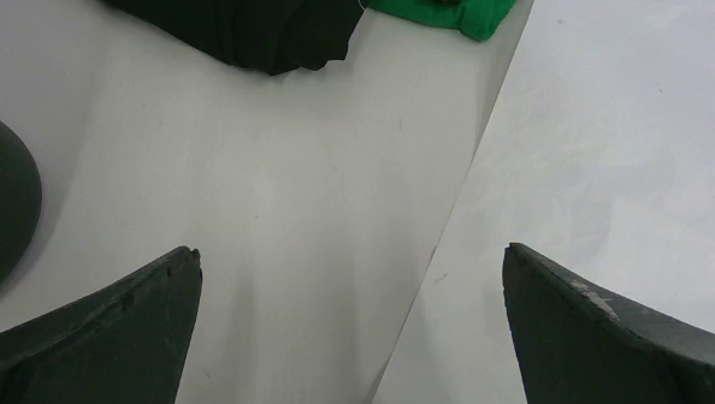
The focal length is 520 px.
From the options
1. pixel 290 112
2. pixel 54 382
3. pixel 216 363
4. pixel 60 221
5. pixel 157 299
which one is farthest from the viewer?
pixel 290 112

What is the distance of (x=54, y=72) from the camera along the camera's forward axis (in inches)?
9.25

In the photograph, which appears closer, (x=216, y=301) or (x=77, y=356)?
(x=77, y=356)

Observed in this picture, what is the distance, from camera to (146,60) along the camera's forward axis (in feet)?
0.791

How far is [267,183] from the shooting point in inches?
8.49

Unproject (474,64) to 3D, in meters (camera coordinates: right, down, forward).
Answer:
(0.056, -0.066, 0.248)

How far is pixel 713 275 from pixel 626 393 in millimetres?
157

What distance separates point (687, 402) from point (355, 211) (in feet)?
0.503

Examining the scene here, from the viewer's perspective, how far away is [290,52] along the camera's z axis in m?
0.221

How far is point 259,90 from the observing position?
0.775 feet

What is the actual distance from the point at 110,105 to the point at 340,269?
5.01 inches

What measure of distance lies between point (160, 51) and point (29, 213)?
0.314 ft

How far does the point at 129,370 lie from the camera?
0.102 metres

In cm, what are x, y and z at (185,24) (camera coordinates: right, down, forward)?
(-7.8, -8.0, 23.3)

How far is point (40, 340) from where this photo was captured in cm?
8.2

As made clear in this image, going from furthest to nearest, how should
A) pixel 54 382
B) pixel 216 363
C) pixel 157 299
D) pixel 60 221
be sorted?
pixel 60 221 > pixel 216 363 > pixel 157 299 > pixel 54 382

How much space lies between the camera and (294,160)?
0.725ft

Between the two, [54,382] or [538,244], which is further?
[538,244]

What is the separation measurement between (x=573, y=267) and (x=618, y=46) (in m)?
0.125

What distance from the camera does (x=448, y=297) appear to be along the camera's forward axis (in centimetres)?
19.7

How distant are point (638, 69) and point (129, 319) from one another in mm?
250

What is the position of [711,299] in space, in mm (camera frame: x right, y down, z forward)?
(137, 38, 199)
